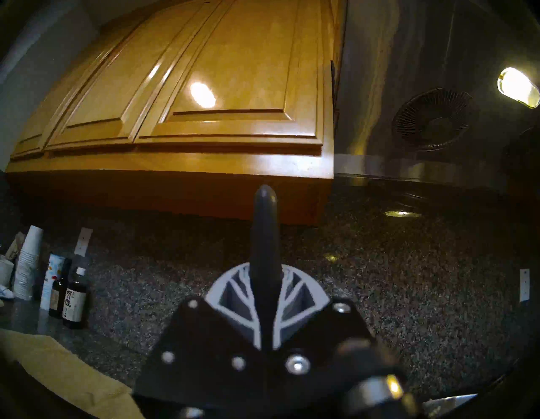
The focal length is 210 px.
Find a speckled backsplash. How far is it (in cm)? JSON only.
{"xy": [434, 281], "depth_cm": 50.1}
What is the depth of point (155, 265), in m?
0.63
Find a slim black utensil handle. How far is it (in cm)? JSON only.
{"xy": [265, 261], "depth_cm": 10.2}
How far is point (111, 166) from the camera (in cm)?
44.1
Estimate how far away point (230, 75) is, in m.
0.47
